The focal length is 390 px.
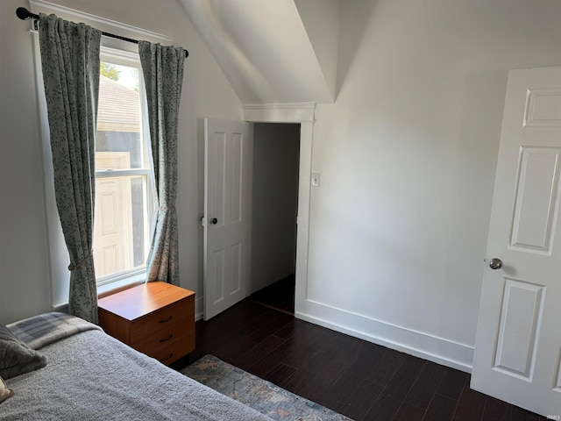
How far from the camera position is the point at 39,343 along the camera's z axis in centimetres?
193

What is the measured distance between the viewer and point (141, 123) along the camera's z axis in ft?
9.53

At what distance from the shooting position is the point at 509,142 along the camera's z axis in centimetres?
238

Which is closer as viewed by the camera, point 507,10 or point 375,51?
point 507,10

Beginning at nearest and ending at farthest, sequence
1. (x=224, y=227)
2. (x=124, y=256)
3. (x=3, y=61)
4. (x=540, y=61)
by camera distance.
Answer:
(x=3, y=61), (x=540, y=61), (x=124, y=256), (x=224, y=227)

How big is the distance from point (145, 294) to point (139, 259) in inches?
15.4

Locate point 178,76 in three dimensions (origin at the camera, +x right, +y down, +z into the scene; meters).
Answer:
(-0.77, -1.01, 2.93)

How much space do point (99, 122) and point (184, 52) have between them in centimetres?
85

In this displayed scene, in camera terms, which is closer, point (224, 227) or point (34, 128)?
point (34, 128)

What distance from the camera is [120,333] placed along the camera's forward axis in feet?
8.07

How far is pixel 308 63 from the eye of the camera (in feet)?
9.71

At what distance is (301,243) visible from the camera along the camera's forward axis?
3.63 metres

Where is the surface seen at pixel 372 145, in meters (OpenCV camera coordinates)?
(0.74, -0.53, 3.12)

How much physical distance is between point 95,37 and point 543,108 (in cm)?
269

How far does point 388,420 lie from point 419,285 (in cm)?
105

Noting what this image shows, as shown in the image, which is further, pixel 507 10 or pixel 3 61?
pixel 507 10

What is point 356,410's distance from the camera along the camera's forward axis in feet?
8.02

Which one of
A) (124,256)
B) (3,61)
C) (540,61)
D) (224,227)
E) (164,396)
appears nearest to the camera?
(164,396)

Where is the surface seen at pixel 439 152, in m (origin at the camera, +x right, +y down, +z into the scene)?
(1.16, -0.42, 2.82)

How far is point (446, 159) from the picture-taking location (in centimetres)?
280

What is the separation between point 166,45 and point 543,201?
2.78 metres

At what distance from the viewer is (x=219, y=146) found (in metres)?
3.45

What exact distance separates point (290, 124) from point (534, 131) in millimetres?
2674
